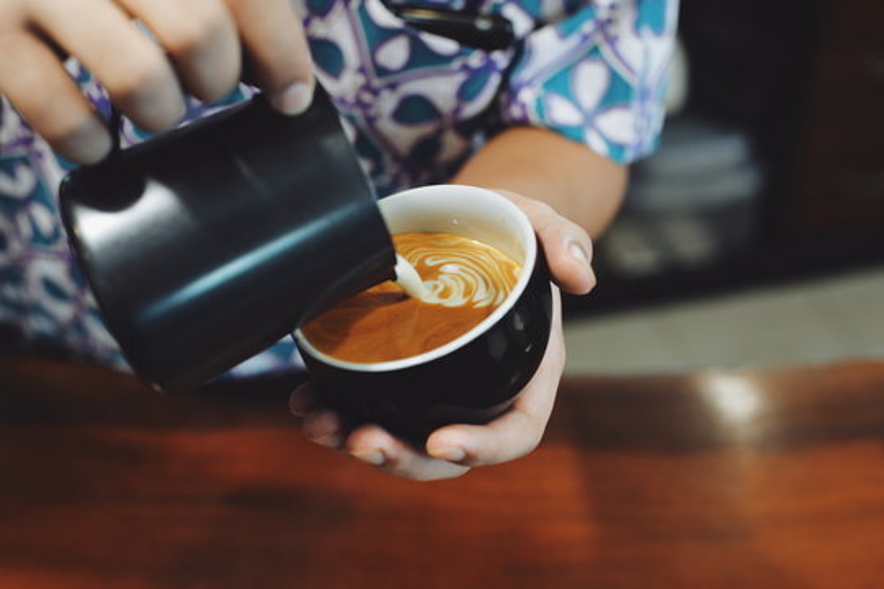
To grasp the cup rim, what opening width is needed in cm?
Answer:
8.2
